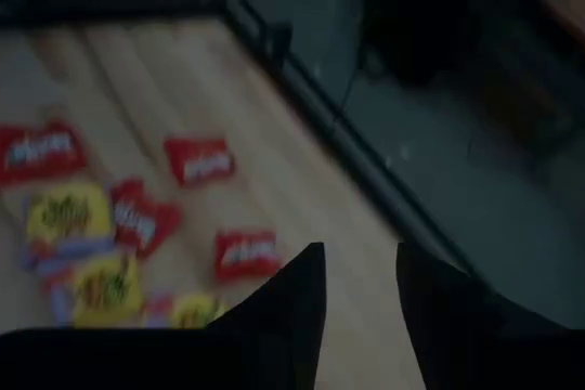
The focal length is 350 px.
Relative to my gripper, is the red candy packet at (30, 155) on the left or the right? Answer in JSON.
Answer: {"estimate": "left"}
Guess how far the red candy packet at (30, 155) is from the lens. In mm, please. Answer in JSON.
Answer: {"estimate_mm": 365}
